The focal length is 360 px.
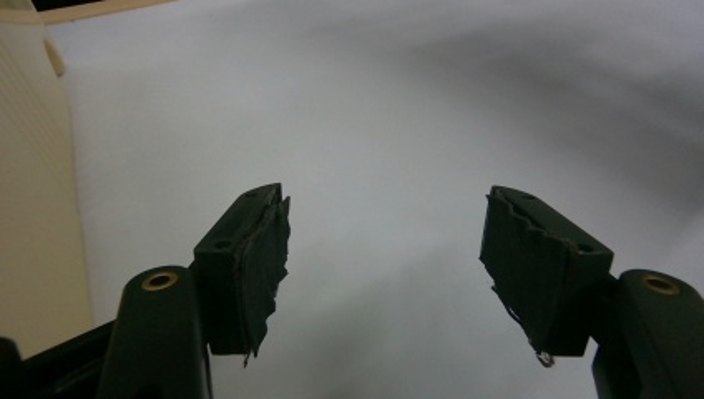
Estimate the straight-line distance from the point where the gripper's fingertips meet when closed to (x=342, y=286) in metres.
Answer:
0.064

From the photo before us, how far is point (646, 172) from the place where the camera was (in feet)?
0.716

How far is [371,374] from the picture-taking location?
0.467 ft

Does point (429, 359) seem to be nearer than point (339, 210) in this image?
Yes

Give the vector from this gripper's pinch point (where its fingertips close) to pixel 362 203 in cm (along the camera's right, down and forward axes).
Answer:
(-0.4, -0.5, 8.6)

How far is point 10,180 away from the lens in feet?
0.435

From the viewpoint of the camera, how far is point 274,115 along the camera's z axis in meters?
0.248

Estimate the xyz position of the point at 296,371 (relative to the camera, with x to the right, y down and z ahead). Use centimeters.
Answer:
(-2.2, 6.8, 14.3)

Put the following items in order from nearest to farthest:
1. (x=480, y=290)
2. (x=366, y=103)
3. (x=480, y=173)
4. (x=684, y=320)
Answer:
(x=684, y=320)
(x=480, y=290)
(x=480, y=173)
(x=366, y=103)

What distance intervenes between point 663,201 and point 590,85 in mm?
118

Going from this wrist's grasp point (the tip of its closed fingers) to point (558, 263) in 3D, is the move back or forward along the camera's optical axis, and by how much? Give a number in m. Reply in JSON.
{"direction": "back", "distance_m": 0.042}

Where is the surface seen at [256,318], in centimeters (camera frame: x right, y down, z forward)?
(-2.1, 2.6, 7.9)

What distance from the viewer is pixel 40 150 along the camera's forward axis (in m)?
0.171

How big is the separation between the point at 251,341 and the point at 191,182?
0.155 meters

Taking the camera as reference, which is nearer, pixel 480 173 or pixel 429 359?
pixel 429 359

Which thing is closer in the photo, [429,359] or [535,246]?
[535,246]

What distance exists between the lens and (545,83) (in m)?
0.279

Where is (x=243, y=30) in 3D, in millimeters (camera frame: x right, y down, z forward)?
(-100, -155, 329)

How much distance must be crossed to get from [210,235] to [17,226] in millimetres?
100

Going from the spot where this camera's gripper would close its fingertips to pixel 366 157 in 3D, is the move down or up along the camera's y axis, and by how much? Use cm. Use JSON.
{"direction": "up", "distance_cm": 3.4}

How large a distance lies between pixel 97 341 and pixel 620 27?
1.493 ft

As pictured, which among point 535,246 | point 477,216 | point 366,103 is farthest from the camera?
point 366,103

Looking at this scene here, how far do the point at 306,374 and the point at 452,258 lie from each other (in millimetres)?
86

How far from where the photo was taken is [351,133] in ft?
0.778

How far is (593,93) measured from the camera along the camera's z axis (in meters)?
0.271

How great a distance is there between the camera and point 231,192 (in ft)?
0.666

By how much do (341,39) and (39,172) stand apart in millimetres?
245
